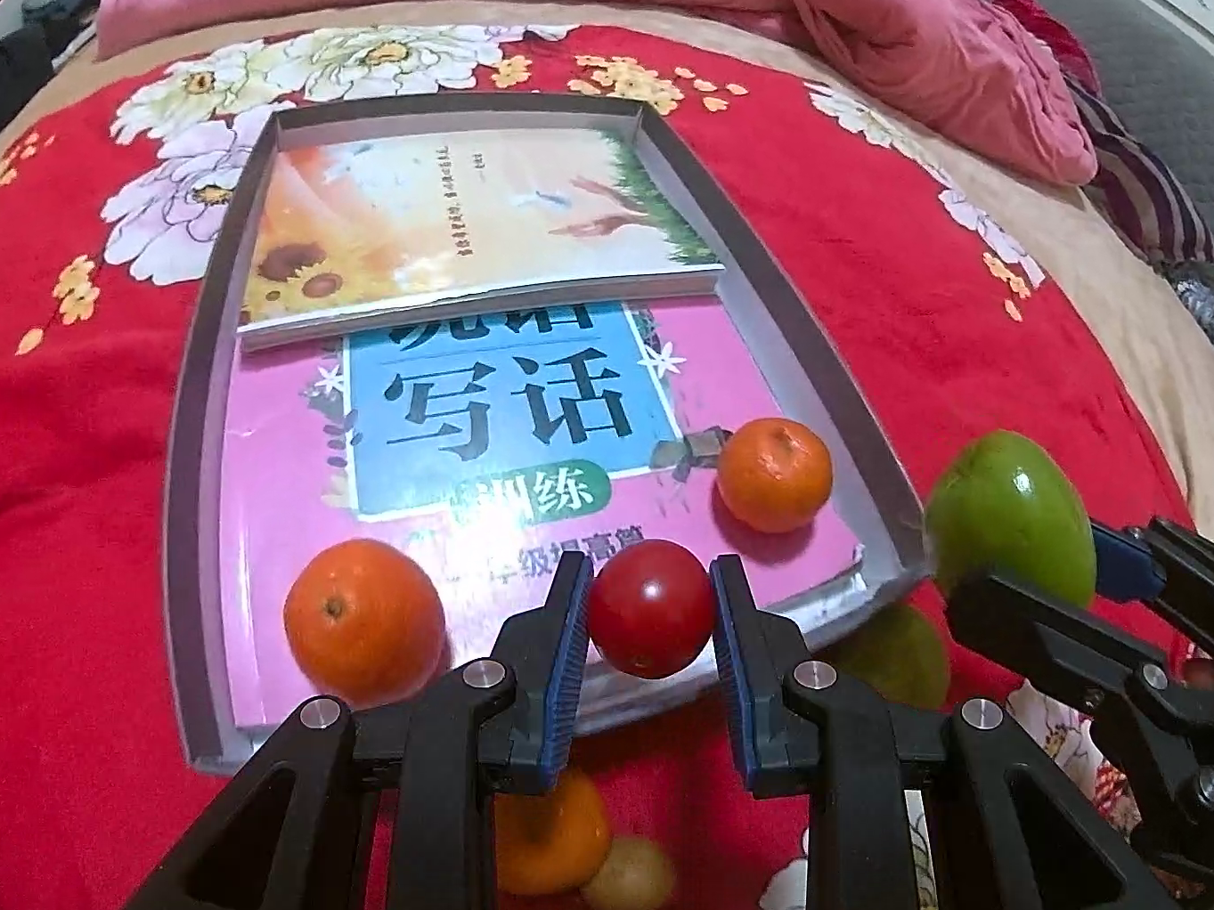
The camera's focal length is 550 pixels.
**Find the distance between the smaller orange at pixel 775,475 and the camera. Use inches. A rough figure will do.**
6 in

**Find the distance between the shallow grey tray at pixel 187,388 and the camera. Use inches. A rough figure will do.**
5 in

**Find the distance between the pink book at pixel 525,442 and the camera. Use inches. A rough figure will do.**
7 in

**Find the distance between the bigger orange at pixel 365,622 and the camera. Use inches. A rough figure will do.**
4 in

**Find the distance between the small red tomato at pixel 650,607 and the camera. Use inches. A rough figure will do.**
4 in

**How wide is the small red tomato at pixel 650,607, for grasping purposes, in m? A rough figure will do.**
0.03 m

